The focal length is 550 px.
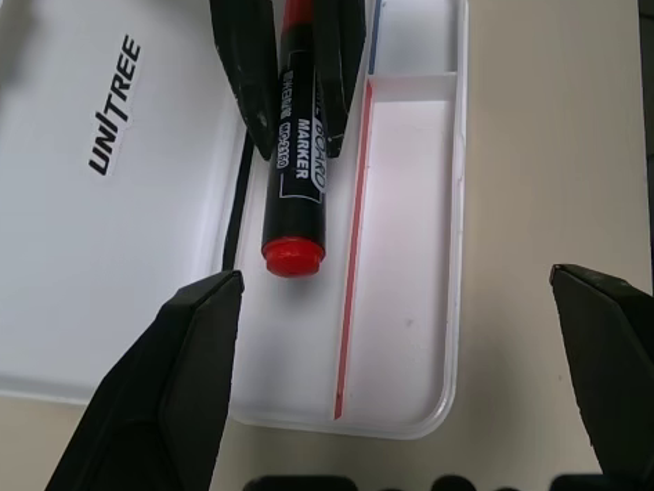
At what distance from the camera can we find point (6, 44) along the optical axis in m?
0.16

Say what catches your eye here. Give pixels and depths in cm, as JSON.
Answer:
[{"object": "open case", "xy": [414, 264], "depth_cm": 20.3}]

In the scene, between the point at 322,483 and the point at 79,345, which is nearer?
the point at 322,483

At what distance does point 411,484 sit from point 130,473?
0.12 metres

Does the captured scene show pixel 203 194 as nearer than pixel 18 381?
No

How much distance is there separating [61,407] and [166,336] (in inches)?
5.34

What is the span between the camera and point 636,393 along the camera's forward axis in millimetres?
84

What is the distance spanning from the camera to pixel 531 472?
0.17 metres

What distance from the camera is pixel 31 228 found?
15.5 centimetres

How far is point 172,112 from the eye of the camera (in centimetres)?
20.6

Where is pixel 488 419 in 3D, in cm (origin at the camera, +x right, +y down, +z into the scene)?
(5.4, 5.8, 17.7)

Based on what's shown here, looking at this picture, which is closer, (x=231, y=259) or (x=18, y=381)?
(x=18, y=381)

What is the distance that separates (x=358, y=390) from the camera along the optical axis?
0.19 m

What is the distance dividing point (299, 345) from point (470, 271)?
0.07 m

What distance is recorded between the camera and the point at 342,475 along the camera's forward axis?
0.18 meters

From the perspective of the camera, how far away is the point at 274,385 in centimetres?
19.3

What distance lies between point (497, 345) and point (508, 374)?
0.035ft

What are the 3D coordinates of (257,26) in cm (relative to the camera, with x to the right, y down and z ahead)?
(-2.0, -6.4, 16.4)
